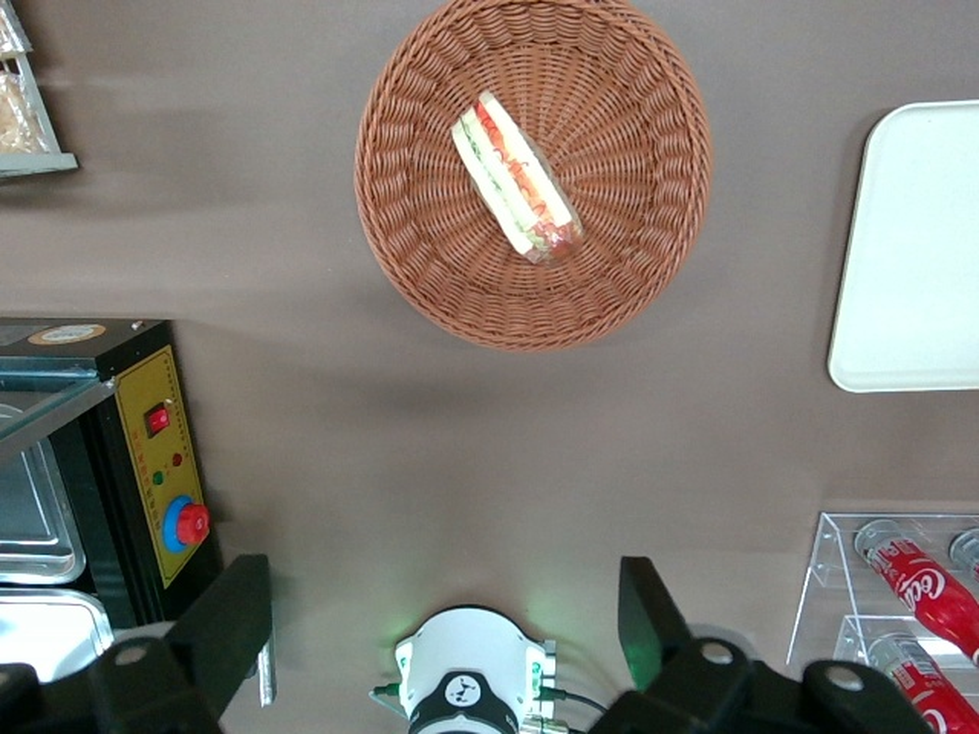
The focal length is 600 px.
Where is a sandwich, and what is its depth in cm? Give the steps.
Location: (516, 179)
Opposite edges: (481, 195), (543, 158)
Size in the image = √((543 − 481)² + (195 − 158)²) = 72 px
True size ≈ 5.4 cm
Distance = focal length × true size ÷ size in the image = 600 × 5.4 ÷ 72 = 45.0 cm
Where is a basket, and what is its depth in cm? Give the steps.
Location: (627, 262)
Opposite edges: (355, 175), (710, 175)
Size in the image = 710 − 355 = 355 px
True size ≈ 29.2 cm
Distance = focal length × true size ÷ size in the image = 600 × 29.2 ÷ 355 = 49.4 cm
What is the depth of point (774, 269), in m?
0.56
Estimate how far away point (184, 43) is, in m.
0.51
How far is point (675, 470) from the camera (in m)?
0.65
